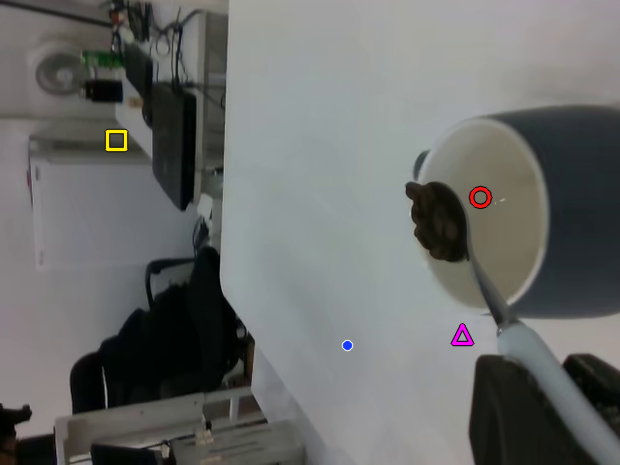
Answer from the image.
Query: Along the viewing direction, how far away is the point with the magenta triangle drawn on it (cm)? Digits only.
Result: 38
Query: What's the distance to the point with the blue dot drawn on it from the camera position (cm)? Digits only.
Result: 53
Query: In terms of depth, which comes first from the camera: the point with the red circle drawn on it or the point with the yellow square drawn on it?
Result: point with the red circle drawn on it
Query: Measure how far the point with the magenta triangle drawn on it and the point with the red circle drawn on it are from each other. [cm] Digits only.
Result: 17
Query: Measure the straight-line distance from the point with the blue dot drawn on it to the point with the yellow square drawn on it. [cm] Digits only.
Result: 281
